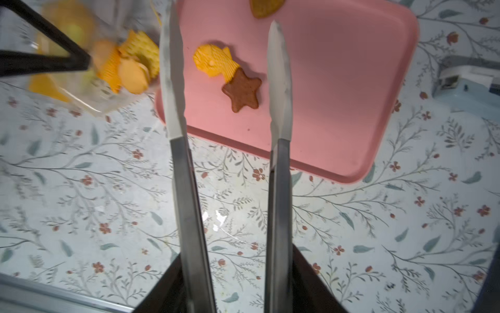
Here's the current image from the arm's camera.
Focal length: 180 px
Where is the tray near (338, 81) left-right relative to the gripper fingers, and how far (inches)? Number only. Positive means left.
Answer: -5.0
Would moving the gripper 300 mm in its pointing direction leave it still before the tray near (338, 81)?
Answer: no
